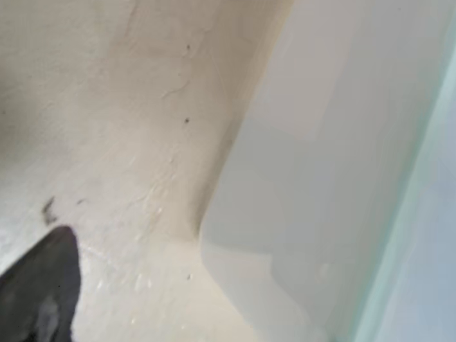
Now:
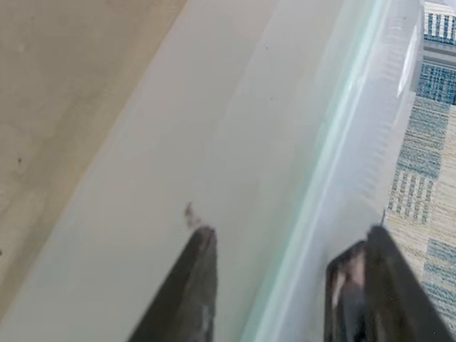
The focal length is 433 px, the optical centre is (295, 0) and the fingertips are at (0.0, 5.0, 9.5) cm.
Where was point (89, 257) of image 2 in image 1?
[273, 139]
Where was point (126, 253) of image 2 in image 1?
[303, 145]
